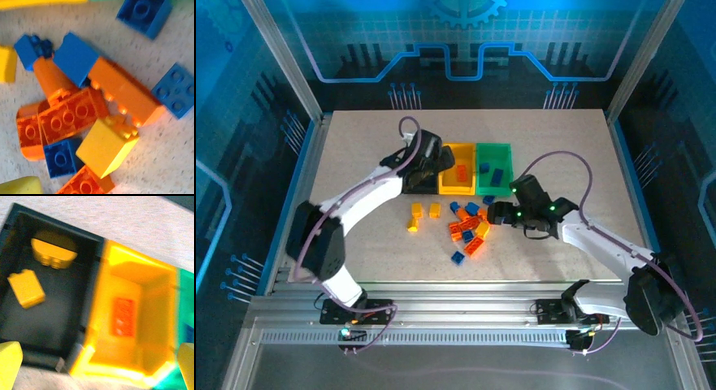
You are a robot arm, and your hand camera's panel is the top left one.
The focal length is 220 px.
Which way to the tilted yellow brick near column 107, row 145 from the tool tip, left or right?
left
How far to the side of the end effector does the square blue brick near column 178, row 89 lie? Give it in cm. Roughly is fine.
4 to the right
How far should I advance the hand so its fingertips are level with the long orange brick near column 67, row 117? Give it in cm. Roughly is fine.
11
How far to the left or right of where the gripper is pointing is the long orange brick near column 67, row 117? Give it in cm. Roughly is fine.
6 to the left
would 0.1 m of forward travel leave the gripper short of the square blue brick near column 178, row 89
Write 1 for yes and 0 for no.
0
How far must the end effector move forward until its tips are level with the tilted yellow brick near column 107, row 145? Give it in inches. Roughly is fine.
3
